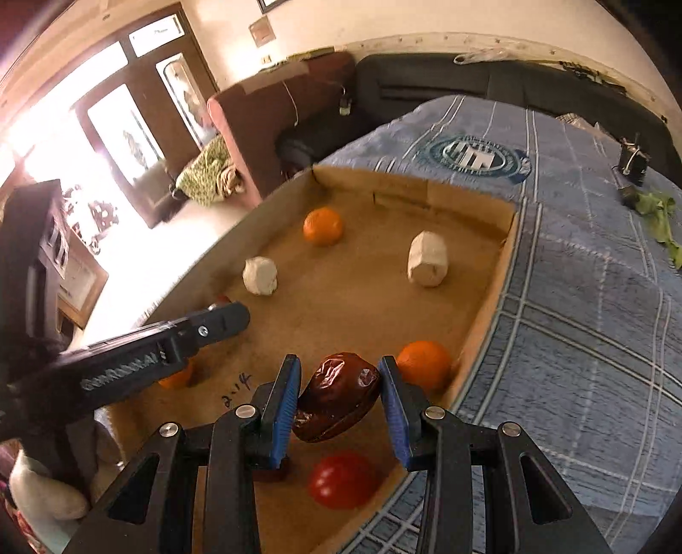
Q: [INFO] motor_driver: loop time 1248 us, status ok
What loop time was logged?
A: 1248 us
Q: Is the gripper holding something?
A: Yes, it is.
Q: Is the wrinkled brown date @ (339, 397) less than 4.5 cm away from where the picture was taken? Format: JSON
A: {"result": false}
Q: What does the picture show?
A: A robotic gripper holds a wrinkled brown date over a shallow cardboard box of small fruit and white pieces, on a bed or table with a blue plaid cover.
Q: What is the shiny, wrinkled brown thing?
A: A date
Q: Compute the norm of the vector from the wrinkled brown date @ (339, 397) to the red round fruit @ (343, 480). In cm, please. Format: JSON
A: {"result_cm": 3.8}
